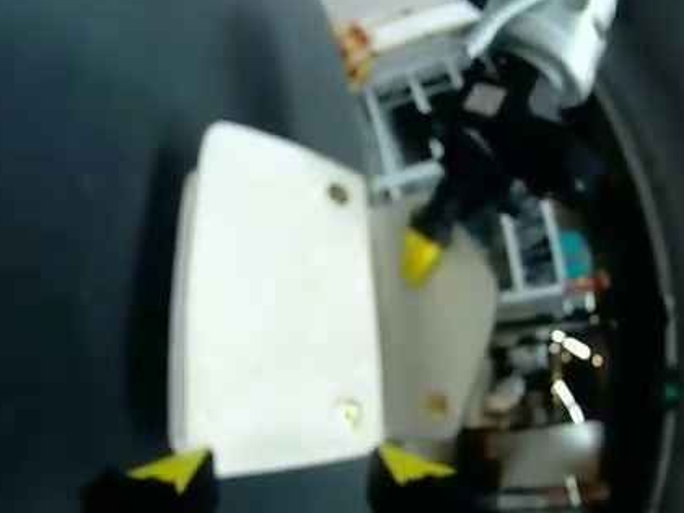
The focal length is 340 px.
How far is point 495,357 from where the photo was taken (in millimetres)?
3650

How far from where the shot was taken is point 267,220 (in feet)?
0.648

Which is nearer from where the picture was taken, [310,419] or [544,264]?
[310,419]

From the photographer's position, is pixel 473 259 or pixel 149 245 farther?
pixel 473 259

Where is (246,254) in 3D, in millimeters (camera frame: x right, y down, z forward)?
(-50, -2, 180)

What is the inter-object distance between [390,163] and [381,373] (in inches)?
120.90

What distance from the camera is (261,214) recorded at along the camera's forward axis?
0.195 metres

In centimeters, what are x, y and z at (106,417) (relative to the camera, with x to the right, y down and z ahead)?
(-12.1, 8.0, 13.4)

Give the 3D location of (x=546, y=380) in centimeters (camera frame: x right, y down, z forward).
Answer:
(254.7, 134.4, 350.1)

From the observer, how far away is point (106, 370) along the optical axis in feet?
0.470

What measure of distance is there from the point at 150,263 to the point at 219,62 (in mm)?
228

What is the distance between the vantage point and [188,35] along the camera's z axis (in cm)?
26.1

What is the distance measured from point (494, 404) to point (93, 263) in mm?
4408

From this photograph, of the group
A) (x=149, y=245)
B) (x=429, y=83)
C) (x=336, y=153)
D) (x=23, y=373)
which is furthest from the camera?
(x=429, y=83)

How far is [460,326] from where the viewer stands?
0.222m

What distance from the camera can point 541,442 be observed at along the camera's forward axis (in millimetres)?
3202

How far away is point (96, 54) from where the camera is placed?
170mm

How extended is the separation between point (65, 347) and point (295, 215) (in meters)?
0.152

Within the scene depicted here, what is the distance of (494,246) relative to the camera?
291.4 cm

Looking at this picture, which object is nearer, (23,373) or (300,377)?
(23,373)

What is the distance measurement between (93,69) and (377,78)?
142.49 inches

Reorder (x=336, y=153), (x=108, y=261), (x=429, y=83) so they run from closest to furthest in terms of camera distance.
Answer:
1. (x=108, y=261)
2. (x=336, y=153)
3. (x=429, y=83)

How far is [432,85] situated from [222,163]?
402.4 cm
